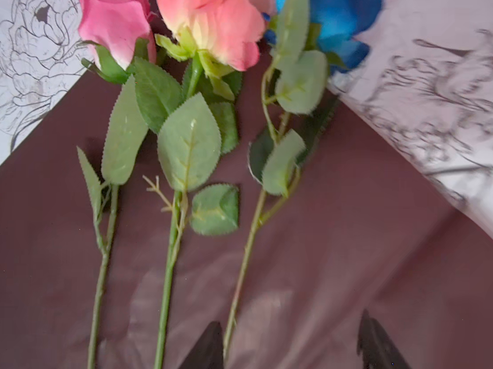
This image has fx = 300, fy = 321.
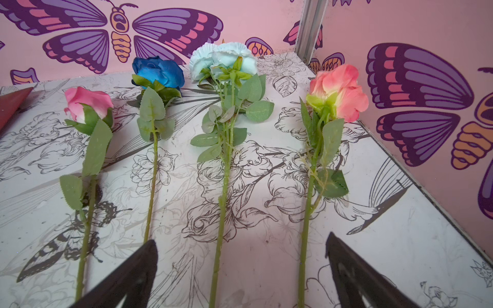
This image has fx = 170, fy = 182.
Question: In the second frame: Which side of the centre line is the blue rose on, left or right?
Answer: left

